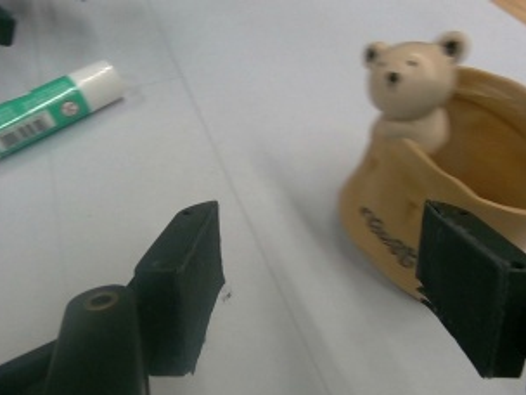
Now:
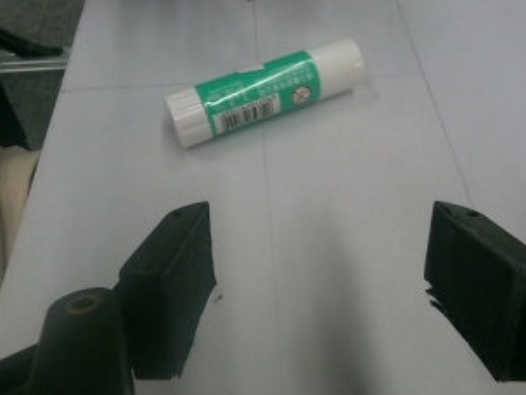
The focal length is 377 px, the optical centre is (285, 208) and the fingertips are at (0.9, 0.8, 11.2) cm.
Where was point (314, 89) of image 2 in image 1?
[80, 102]
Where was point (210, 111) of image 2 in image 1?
out of view
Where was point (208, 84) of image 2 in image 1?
out of view
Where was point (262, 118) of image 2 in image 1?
[43, 133]
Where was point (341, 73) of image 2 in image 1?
[101, 86]
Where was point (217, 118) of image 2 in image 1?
out of view
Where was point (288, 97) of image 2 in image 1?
[57, 112]
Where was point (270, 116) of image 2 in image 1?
[52, 130]
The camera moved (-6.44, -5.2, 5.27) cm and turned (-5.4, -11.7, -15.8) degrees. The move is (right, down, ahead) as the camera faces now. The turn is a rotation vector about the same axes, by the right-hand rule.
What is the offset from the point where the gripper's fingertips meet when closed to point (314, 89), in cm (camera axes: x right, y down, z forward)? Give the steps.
In image 1: (80, 102)
Lens distortion: small
Without the rotation = (80, 102) rotated by (5.4, 11.7, 15.8) degrees = (203, 32)
Shift in x = 203 - 314 = -111 px
Pixels from centre = 203 - 285 = -82 px
Depth = (focal length × move right - pixels from centre × move ahead) / shift = (377 × (-6.44) - (-82) × 5.27) / (-111) = (-2427.88 - (-432.14)) / (-111) = -1995.74 / (-111) = 18.0 cm
Right of the camera = (x - centre x) × depth / focal length = (314 - 285) × 18.0 / 377 = 1.4 cm
Down from the camera = (y - centre y) × depth / focal length = (89 - 208) × 18.0 / 377 = -5.7 cm
From the fingertips = (right, down, depth) - fingertips = (1.4, -5.7, 18.0) - (0.9, 0.8, 11.2) = (0.5, -6.5, 6.8) cm
Between the fingers? no
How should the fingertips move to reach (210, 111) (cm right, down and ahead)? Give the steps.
In image 1: out of view, so can't triangulate
Depth ≈ 16.6 cm
Right of the camera = (x - centre x) × depth / focal length = (210 - 285) × 16.6 / 377 = -3.3 cm
Down from the camera = (y - centre y) × depth / focal length = (111 - 208) × 16.6 / 377 = -4.3 cm
From the fingertips = (right, down, depth) - fingertips = (-3.3, -4.3, 16.6) - (0.9, 0.8, 11.2) = (-4.2, -5.1, 5.4) cm
Between the fingers? no
